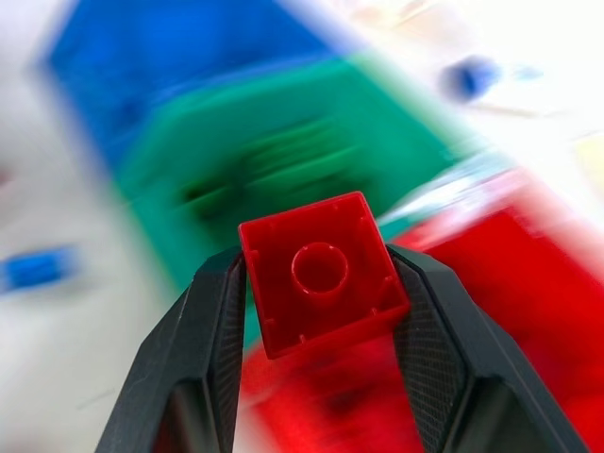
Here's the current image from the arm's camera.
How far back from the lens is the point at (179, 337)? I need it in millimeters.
63 millimetres
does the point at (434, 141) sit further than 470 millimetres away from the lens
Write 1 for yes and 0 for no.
0
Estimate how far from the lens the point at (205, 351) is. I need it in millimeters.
61 millimetres
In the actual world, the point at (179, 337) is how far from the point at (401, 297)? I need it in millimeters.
43 millimetres
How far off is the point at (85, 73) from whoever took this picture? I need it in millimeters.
242 millimetres
